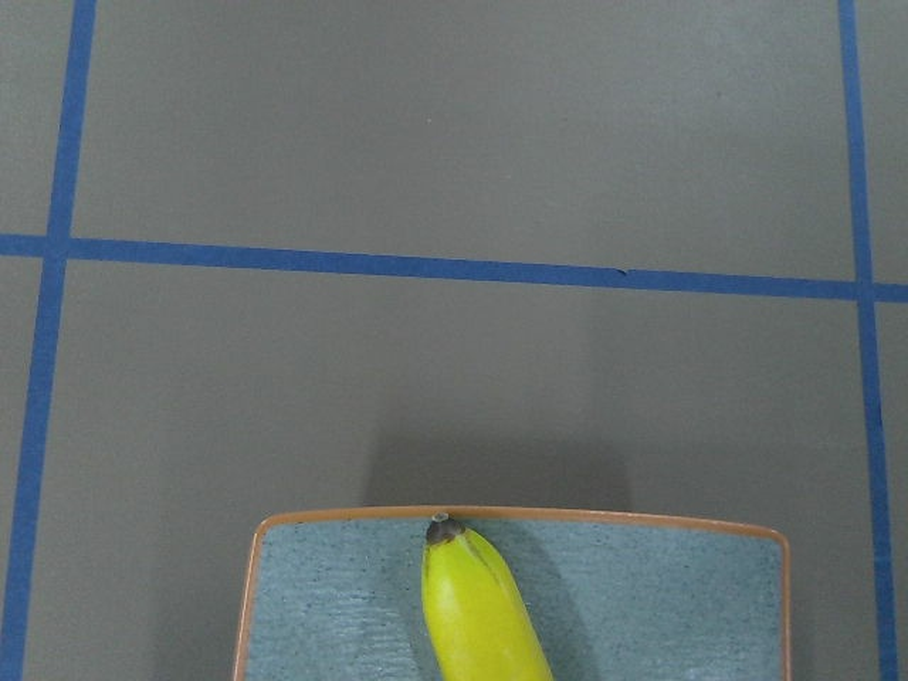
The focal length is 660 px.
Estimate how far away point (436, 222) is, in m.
0.33
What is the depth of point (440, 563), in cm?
22.9
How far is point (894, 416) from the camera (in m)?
0.34
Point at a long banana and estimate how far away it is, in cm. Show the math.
Location: (484, 637)
Opposite edges: (426, 623), (517, 588)
Apparent size = √((517 - 426)² + (623 - 588)²) = 97 px
Actual size ≈ 3.5 cm
Depth = focal length × actual size / apparent size = 660 × 3.5 / 97 = 23.8 cm
